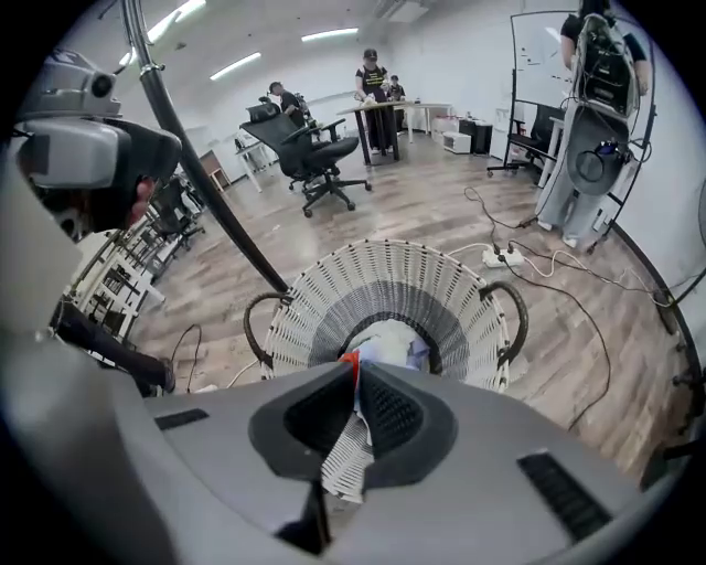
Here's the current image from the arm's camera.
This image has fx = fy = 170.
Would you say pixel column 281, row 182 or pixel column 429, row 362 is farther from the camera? pixel column 281, row 182
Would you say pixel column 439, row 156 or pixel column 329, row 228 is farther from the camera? pixel column 439, row 156
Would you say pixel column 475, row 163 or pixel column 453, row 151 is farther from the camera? pixel column 453, row 151
